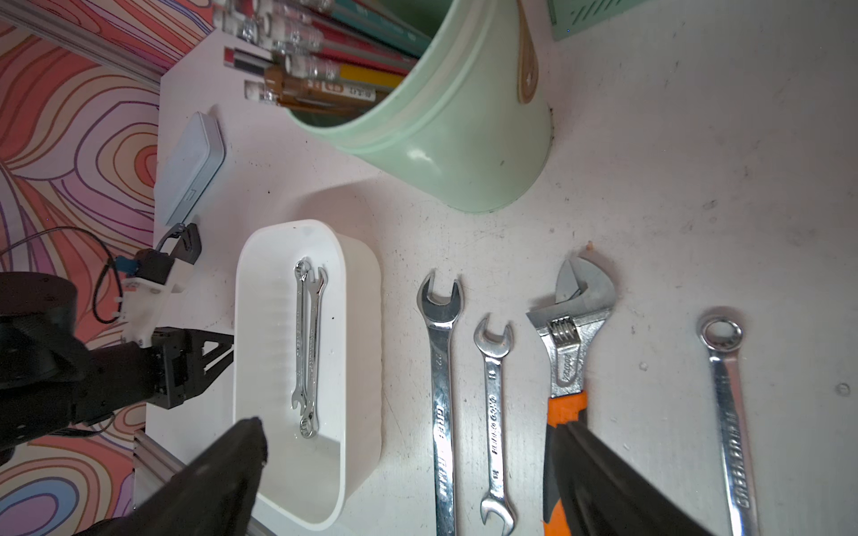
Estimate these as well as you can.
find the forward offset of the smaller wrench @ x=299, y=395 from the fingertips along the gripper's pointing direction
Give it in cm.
19.1
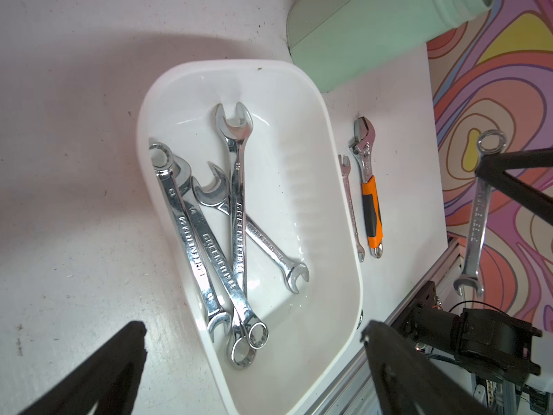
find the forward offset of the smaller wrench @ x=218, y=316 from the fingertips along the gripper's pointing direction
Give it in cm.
8.3
